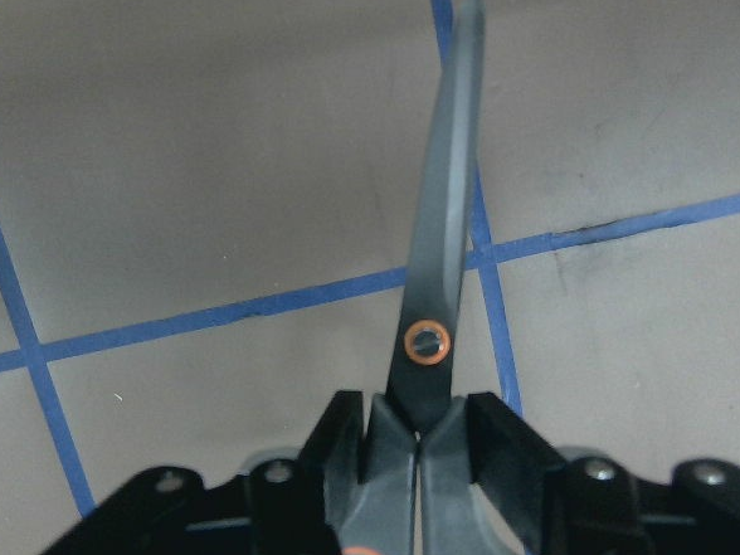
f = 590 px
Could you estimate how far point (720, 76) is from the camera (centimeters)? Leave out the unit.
29.8
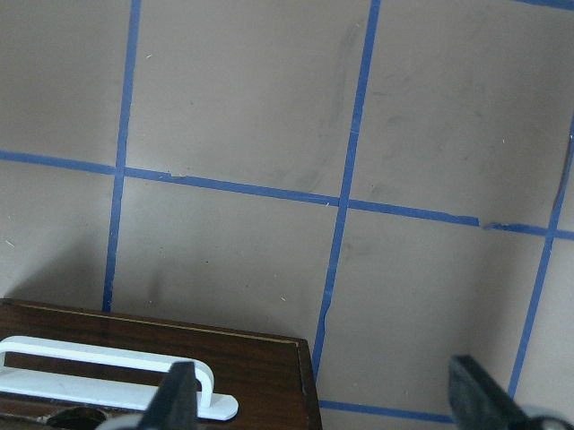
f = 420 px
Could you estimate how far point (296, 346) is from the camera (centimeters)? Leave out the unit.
45.6
